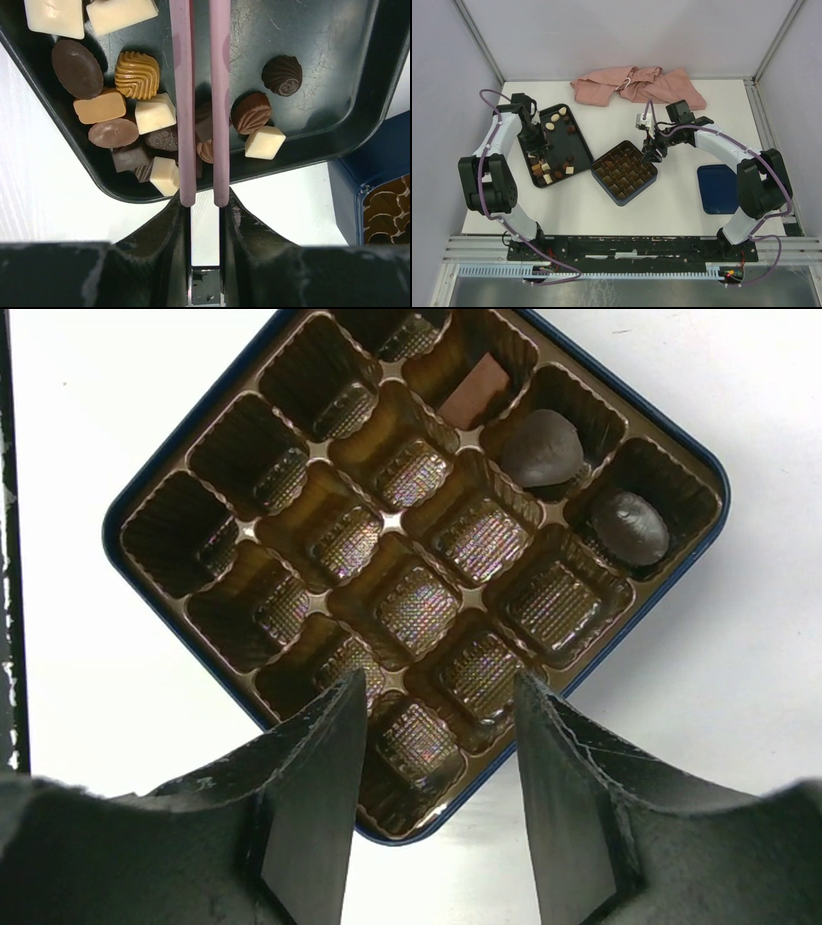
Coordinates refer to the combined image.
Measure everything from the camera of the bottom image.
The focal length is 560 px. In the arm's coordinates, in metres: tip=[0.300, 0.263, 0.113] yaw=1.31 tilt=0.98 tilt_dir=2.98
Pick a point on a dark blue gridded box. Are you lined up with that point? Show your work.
Dark blue gridded box: at (416, 598)
Spot straight below the gripper: (471, 676)
Gap right in the picture ≈ -0.025 m
Gap up in the picture ≈ 0.035 m
Picture right, in the arm's axes = (cos(yaw), sin(yaw)) = (cos(1.31), sin(1.31)) = (0.258, 0.966)
Picture up, in the arm's axes = (-sin(yaw), cos(yaw)) = (-0.966, 0.258)
Move = gap right × picture right + gap up × picture up = -0.025 × (0.258, 0.966) + 0.035 × (-0.966, 0.258) = (-0.040, -0.015) m
Target = tip + move = (0.300, 0.263) + (-0.040, -0.015) = (0.260, 0.248) m
Length of the move = √((-0.040)² + (-0.015)²) = 0.043 m
Lined up (within 0.02 m)? 0.043 ≥ 0.02, so no
